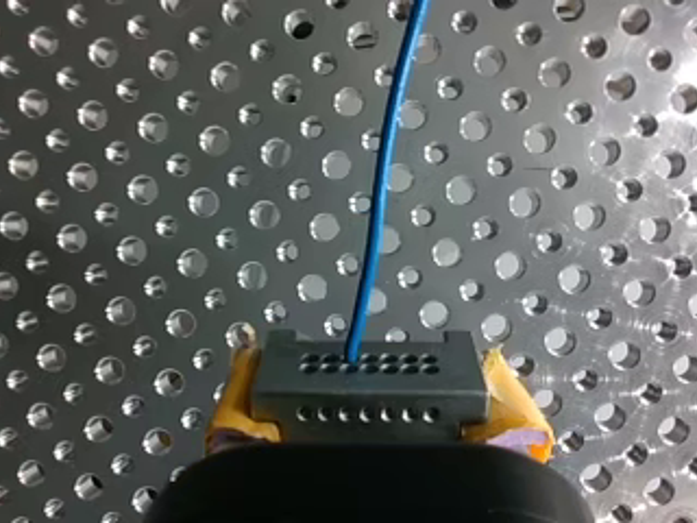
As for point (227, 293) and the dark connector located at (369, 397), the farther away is point (227, 293).
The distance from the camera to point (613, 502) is 0.207 metres.
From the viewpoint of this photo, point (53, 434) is 0.219 metres away.
